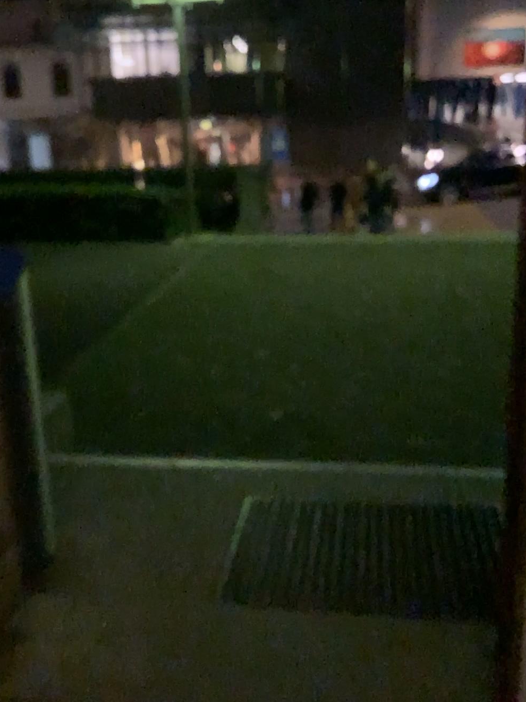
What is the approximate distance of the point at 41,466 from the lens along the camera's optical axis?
2904mm

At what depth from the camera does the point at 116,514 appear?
3.25m

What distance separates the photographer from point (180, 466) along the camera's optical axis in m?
3.78

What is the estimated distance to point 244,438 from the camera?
489 centimetres

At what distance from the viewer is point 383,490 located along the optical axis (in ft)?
11.1

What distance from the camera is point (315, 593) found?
2637 mm

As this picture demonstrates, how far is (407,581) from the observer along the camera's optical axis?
268cm

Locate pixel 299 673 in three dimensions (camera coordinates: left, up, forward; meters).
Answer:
(-0.10, -0.84, 2.28)

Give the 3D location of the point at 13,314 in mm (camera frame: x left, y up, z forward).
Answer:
(752, 109, 2583)

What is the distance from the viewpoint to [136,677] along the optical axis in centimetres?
228

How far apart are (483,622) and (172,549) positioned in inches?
41.2

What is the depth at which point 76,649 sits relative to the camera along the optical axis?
7.83 feet

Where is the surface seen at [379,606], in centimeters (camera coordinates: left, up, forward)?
(-34, -75, 257)
